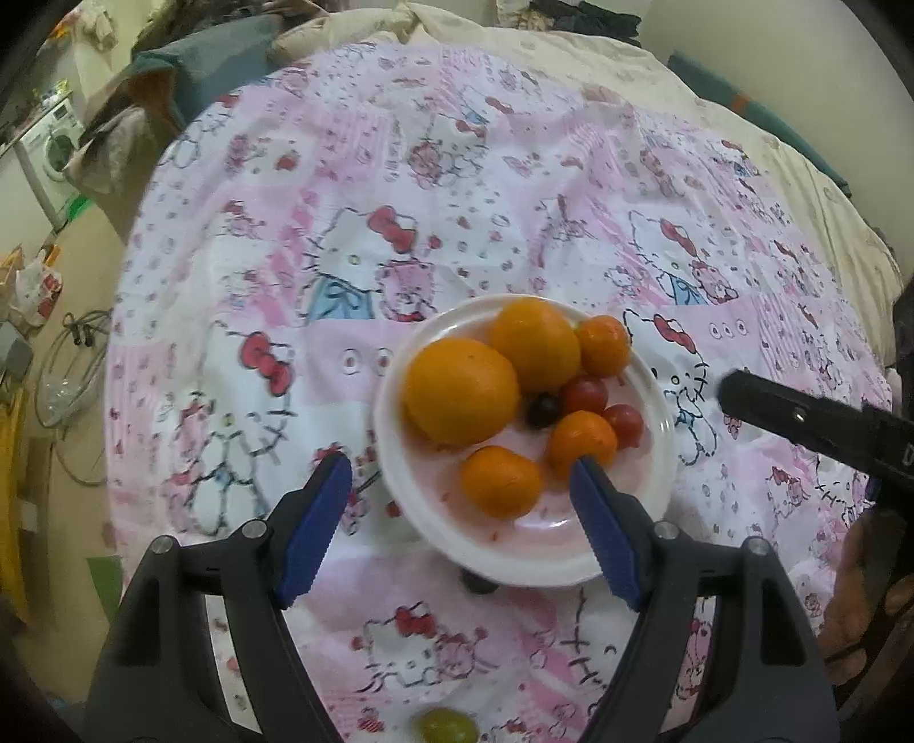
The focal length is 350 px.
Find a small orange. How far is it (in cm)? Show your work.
Pixel: (502, 483)
Opposite edges: (484, 513), (514, 452)
Size in the image = sqrt((514 - 484)**2 + (513 - 452)**2) = 68 px
True size ~ 3.6 cm
Distance = focal length * true size / size in the image = 350 * 3.6 / 68 = 18.5 cm
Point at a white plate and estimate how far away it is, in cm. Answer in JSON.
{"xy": [544, 548], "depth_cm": 17.7}
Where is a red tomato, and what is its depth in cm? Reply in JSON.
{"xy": [626, 422], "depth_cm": 20.9}
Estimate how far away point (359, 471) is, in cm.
18.8
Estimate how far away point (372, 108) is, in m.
0.37
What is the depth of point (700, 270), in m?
0.31
